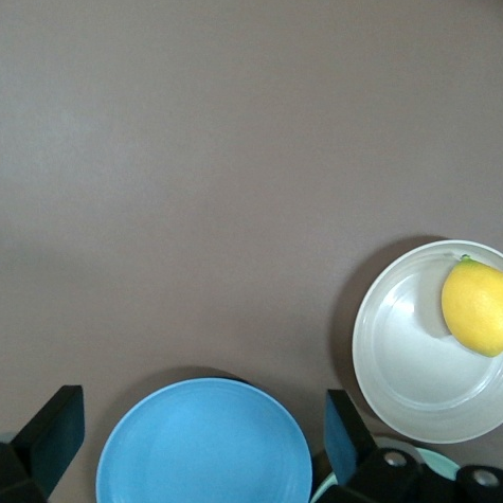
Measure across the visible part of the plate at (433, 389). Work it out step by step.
Actual size ~ 19.9 cm
Opposite edges: (448, 240), (448, 442)
Apparent size = 442 - 240 = 202 px
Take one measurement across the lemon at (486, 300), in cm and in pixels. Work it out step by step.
Actual size ~ 7.6 cm
Opposite edges: (465, 345), (501, 272)
Apparent size = sqrt((501 - 465)**2 + (345 - 272)**2) = 81 px
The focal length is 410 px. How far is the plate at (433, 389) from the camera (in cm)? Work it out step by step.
Depth = focal length * actual size / apparent size = 410 * 19.9 / 202 = 40.4 cm
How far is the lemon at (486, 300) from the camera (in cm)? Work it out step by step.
Depth = focal length * actual size / apparent size = 410 * 7.6 / 81 = 38.5 cm
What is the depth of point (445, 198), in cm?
40.7
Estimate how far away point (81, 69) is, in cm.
36.5
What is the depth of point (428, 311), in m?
0.404
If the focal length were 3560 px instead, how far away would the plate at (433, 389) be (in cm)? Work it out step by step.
Depth = focal length * actual size / apparent size = 3560 * 19.9 / 202 = 350.7 cm
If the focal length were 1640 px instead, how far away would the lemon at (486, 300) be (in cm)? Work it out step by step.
Depth = focal length * actual size / apparent size = 1640 * 7.6 / 81 = 153.9 cm
